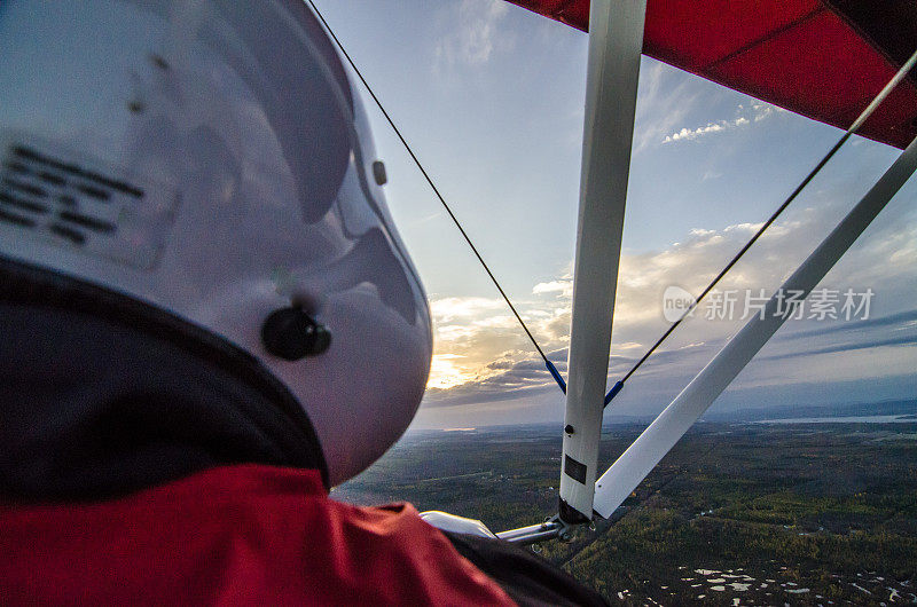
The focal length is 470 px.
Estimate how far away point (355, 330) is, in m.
0.210
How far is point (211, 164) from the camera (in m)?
0.165
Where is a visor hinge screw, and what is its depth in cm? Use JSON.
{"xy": [294, 334], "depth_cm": 18.2}
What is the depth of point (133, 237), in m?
0.152
